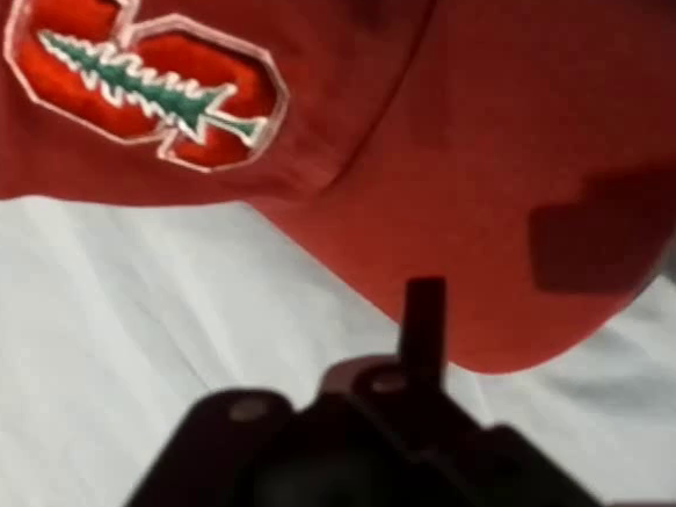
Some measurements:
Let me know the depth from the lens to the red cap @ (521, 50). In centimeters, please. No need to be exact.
18 cm
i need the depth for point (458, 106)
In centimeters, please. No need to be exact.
19 cm
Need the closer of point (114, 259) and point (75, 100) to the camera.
point (75, 100)
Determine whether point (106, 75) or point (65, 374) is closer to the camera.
point (106, 75)
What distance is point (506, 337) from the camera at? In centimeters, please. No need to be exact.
22 cm
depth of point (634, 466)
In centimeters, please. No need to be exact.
23 cm
